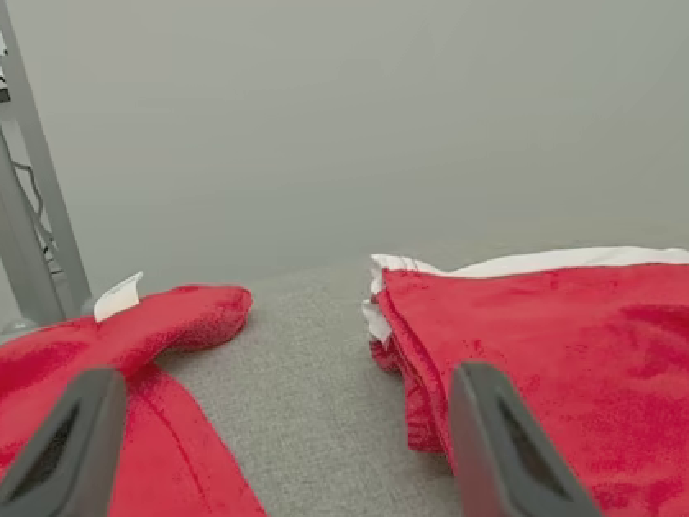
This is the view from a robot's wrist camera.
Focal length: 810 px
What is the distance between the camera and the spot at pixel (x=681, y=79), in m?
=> Approximately 0.761 m
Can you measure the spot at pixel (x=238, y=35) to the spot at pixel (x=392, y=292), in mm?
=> Approximately 421 mm
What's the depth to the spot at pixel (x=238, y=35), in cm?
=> Approximately 65.7 cm
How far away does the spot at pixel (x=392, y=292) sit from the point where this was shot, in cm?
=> Approximately 29.9 cm
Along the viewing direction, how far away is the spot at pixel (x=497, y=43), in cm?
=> Approximately 70.9 cm
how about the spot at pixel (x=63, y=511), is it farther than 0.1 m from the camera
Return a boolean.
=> False
